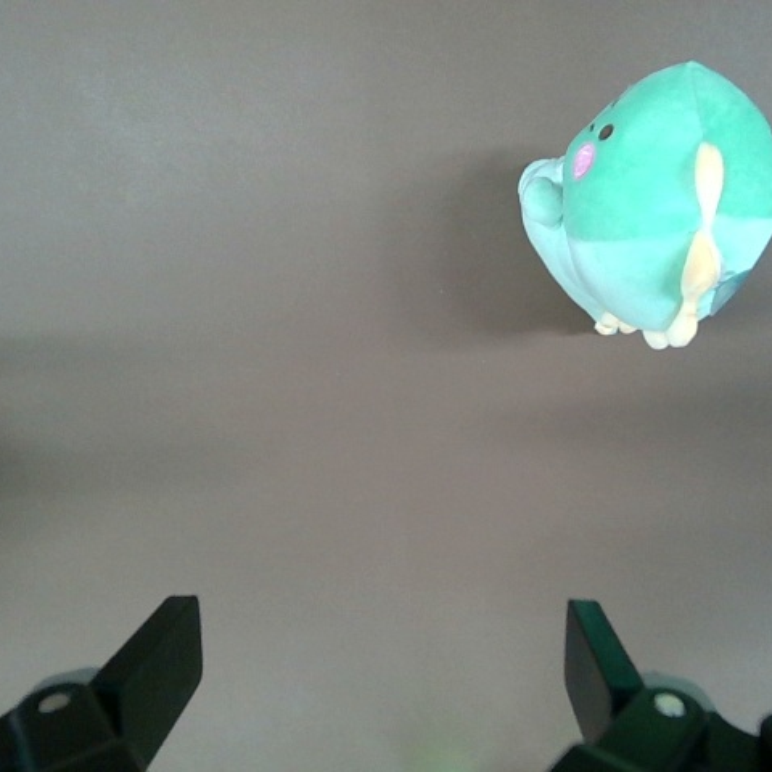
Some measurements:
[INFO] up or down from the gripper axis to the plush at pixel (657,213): up
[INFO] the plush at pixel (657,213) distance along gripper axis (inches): 5.2
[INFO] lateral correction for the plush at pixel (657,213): right
